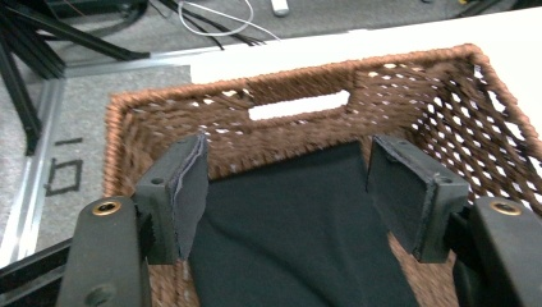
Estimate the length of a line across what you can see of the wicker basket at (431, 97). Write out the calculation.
Actual size ≈ 26.9 cm
Opposite edges: (108, 112), (534, 131)
Size in pixels = √((534 − 108)² + (131 − 112)²) = 426 px
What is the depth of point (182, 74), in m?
1.15
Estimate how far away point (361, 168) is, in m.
0.27
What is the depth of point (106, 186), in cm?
15.8
